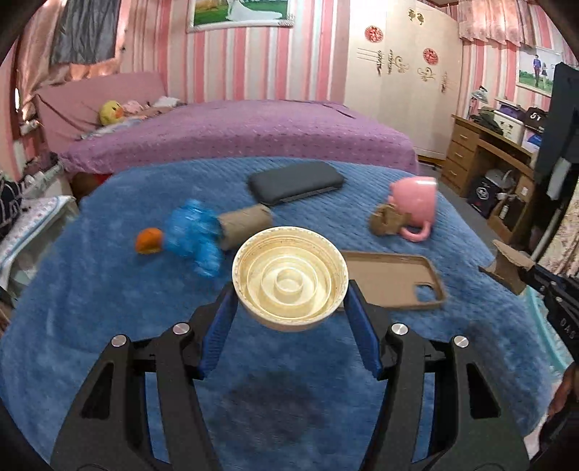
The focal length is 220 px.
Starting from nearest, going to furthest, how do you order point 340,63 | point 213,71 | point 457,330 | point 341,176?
1. point 457,330
2. point 341,176
3. point 340,63
4. point 213,71

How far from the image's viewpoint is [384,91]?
189.1cm

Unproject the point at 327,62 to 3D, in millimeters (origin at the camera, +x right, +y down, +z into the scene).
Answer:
(471, -2082, 2175)

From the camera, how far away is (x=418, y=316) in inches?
6.99

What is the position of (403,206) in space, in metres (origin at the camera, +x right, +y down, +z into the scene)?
(0.158, -0.034, 0.282)

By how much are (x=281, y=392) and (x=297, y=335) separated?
50mm

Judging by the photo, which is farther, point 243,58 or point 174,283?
point 243,58

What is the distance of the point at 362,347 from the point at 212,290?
0.517 feet

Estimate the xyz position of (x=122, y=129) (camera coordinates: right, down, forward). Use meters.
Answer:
(-1.135, -0.684, 1.084)

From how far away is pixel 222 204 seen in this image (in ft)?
1.019

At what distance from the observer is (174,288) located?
19.3 centimetres

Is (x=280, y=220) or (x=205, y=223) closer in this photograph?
(x=205, y=223)

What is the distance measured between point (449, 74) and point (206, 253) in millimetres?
3132

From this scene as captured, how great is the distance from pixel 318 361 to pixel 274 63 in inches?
115.70

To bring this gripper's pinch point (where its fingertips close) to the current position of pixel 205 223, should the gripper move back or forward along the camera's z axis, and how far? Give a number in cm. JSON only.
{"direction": "forward", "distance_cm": 7.9}

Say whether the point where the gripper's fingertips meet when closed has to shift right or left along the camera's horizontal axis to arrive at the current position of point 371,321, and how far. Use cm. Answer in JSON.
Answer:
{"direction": "right", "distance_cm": 3.2}

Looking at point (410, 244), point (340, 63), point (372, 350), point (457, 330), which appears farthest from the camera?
point (340, 63)

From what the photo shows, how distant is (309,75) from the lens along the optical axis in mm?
2279

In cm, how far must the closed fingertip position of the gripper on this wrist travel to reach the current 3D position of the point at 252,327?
6.7

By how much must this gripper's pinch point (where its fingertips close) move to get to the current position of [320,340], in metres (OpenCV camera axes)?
(0.025, 0.053, 0.032)

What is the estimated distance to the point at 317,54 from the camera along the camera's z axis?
2103 mm

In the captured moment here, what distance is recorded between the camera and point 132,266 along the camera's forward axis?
8.05 inches

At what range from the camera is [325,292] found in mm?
108

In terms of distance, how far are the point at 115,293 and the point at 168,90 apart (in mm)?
3109

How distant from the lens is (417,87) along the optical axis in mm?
1826
